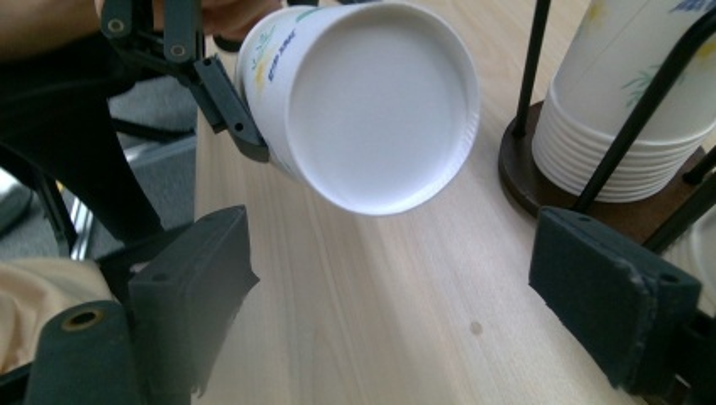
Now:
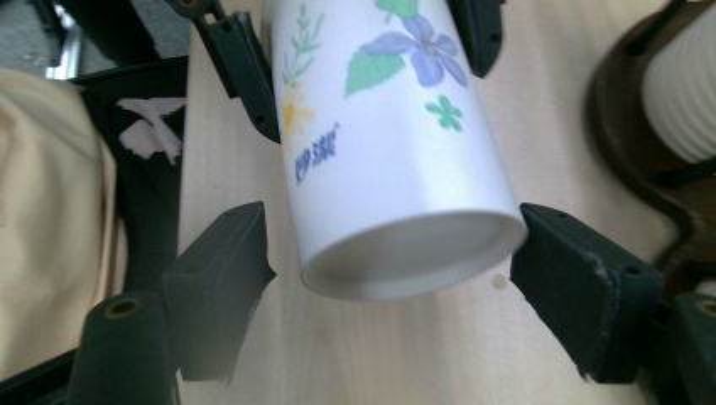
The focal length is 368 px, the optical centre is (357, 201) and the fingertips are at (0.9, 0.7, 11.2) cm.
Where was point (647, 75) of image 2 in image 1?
[532, 148]
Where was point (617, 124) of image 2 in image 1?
[523, 182]
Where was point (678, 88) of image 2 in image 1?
[549, 149]
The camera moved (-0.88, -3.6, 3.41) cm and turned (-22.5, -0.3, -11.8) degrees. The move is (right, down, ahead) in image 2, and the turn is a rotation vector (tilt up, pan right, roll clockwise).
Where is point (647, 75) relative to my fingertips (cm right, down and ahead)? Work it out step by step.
In image 1: (532, 148)
Lens distortion: small
Corrected for the turn = (532, 148) rotated by (22.5, 0.3, 11.8) degrees = (581, 29)
Disparity in x = 581 − 647 = -66 px
Pixels from centre = 581 − 357 = 224 px
Depth = (focal length × move right − pixels from centre × move ahead) / disparity = (368 × (-0.88) − 224 × 3.41) / (-66) = (-323.84 − 763.84) / (-66) = -1087.68 / (-66) = 16.5 cm
Right of the camera ≈ 13.2 cm
Down from the camera ≈ -5.8 cm
Offset = (right, down, depth) − fingertips = (13.2, -5.8, 16.5) − (0.9, 0.7, 11.2) = (12.3, -6.5, 5.3) cm
Would the fingertips close on that exact spot? no
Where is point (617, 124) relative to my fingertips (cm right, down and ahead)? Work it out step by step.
In image 1: (523, 182)
Lens distortion: small
Corrected for the turn = (523, 182) rotated by (22.5, 0.3, 11.8) degrees = (556, 67)
Disparity in x = 556 − 617 = -61 px
Pixels from centre = 556 − 357 = 199 px
Depth = (focal length × move right − pixels from centre × move ahead) / disparity = (368 × (-0.88) − 199 × 3.41) / (-61) = (-323.84 − 678.59) / (-61) = -1002.43 / (-61) = 16.4 cm
Right of the camera = (x − centre x) × depth / focal length = (617 − 357) × 16.4 / 368 = 11.6 cm
Down from the camera = (y − centre y) × depth / focal length = (124 − 201) × 16.4 / 368 = -3.4 cm
Offset = (right, down, depth) − fingertips = (11.6, -3.4, 16.4) − (0.9, 0.7, 11.2) = (10.7, -4.1, 5.2) cm
Would the fingertips close on that exact spot? no
